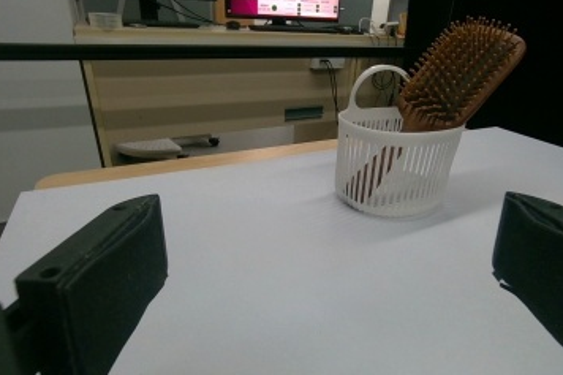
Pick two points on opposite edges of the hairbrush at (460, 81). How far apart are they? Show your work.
Actual size ≈ 8.1 cm
Opposite edges: (426, 51), (484, 102)
Apparent size = √((484 − 426)² + (102 − 51)²) = 77 px
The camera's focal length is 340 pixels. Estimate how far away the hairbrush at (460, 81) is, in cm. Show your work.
Distance = focal length × actual size ÷ apparent size = 340 × 8.1 ÷ 77 = 35.8 cm
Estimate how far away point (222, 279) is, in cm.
26.1
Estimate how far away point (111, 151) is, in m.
1.367
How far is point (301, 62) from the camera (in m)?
1.533
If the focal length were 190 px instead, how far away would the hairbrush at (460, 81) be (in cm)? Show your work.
Distance = focal length × actual size ÷ apparent size = 190 × 8.1 ÷ 77 = 20.0 cm
